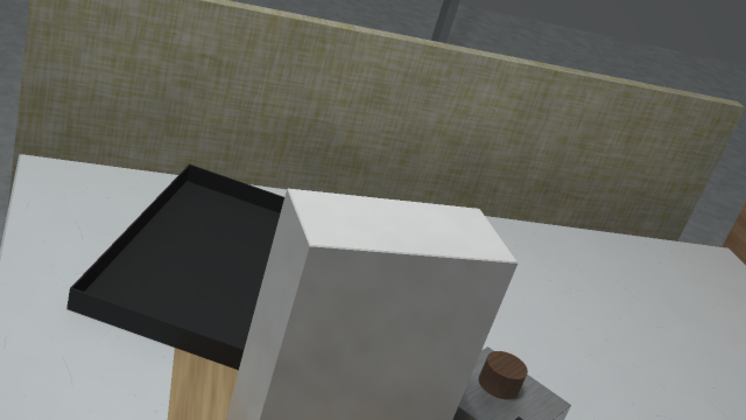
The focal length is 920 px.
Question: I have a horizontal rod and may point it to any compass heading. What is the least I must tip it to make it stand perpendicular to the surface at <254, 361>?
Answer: 0 deg

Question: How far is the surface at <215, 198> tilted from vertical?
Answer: 90 deg

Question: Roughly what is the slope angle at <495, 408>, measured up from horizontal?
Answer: 0 deg

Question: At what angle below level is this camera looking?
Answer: 27 deg

